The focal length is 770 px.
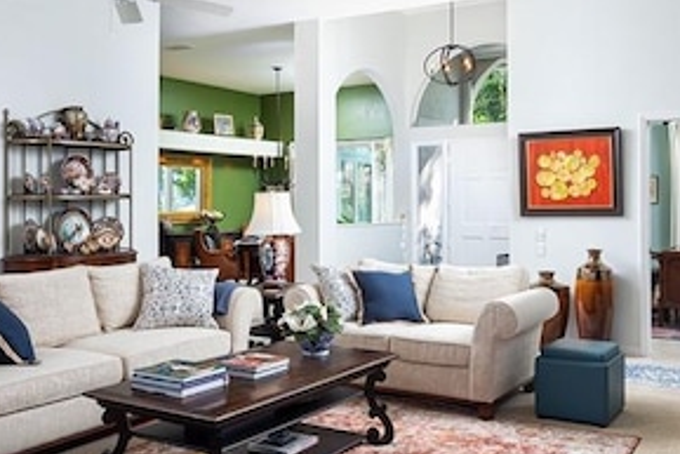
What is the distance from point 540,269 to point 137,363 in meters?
3.82

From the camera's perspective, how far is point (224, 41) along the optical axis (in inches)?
346

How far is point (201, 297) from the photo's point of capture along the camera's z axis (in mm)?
5007

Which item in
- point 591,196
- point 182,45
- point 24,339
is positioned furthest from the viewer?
point 182,45

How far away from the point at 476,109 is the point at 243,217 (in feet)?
14.4

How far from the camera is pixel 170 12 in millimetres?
7802

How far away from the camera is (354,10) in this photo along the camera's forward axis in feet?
24.2

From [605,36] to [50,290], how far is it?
4.65 m

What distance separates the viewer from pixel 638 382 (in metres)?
5.27

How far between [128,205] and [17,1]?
1.83m

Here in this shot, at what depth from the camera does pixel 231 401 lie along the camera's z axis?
3.15 metres

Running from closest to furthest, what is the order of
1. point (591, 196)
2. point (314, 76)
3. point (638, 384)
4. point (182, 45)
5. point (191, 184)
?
point (638, 384)
point (591, 196)
point (314, 76)
point (182, 45)
point (191, 184)

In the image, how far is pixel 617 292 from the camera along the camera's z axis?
6282 mm

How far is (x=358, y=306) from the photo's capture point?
518 centimetres

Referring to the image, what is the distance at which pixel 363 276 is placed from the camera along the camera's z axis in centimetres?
526

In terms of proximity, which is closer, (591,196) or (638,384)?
(638,384)

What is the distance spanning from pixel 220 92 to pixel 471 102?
4391 mm

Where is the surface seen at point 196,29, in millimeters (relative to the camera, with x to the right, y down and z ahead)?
(-1456, -2045, 8303)

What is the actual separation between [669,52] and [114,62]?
4.67 meters

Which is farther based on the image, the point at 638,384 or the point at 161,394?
the point at 638,384

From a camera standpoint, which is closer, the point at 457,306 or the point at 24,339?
the point at 24,339

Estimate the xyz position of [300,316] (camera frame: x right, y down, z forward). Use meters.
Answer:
(-0.19, 0.46, 3.93)

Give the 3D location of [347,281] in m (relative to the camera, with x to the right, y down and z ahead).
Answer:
(0.06, 0.37, 5.23)
